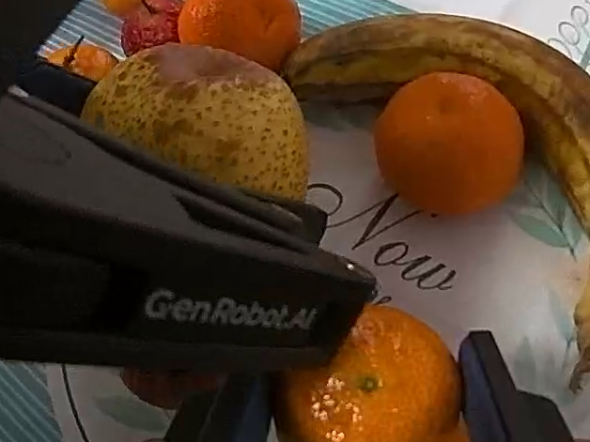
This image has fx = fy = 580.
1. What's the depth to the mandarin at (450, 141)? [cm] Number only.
16.2
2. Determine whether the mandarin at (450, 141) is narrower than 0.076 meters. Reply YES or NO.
YES
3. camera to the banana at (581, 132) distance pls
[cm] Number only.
17.0
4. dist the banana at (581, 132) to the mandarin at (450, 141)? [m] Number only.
0.044
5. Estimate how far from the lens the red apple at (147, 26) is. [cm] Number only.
19.9
